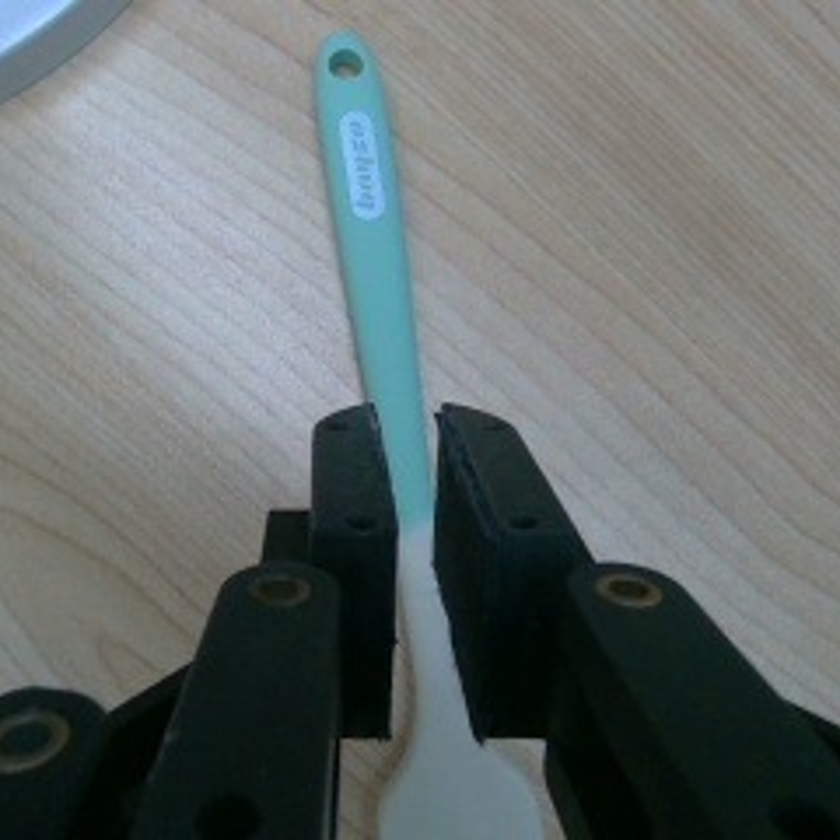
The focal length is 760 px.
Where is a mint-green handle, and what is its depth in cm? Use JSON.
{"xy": [355, 134], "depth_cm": 16.3}
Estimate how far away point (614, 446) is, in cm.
16.3
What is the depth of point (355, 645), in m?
0.078
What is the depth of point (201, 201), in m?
0.166
